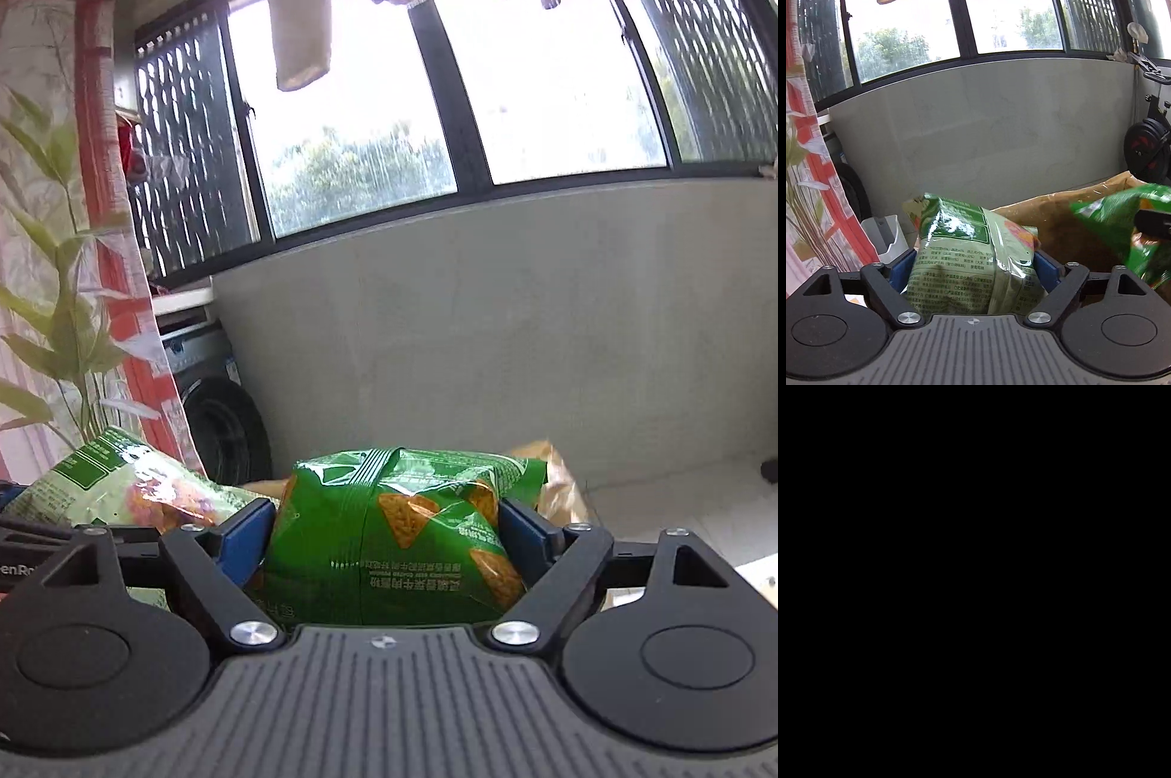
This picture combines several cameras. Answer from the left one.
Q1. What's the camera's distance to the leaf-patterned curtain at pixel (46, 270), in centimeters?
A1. 52.2 centimeters

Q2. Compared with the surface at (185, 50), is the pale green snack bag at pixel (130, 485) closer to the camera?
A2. Yes

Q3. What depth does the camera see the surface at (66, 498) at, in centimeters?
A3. 17.7 centimeters

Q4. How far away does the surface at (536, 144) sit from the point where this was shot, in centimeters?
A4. 127.2 centimeters

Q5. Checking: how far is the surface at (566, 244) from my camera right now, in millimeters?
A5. 1222 millimeters

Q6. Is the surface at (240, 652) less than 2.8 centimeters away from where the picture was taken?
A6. No

